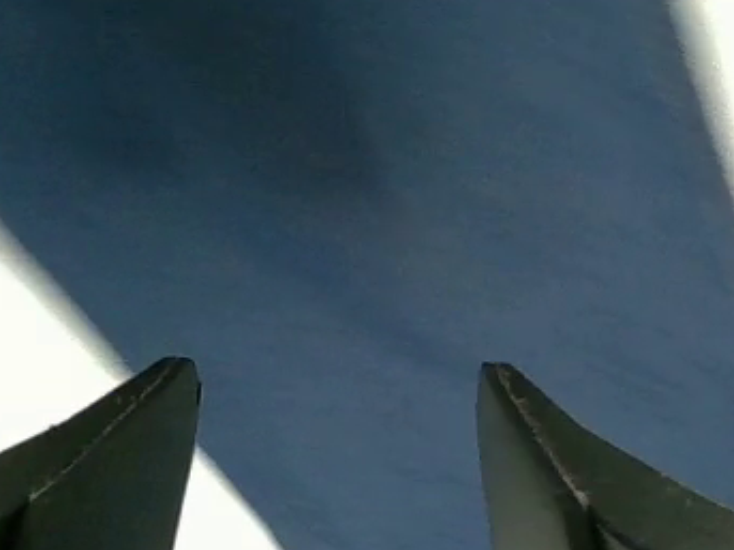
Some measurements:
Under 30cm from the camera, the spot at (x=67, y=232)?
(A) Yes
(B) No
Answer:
A
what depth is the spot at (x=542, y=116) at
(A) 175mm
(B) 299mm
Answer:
A
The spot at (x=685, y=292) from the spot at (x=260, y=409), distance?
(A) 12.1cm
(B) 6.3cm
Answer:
A
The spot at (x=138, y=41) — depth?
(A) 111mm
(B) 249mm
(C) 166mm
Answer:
C
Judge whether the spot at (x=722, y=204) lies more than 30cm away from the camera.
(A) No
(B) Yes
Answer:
A
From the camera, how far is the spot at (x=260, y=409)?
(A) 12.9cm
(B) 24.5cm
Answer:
B
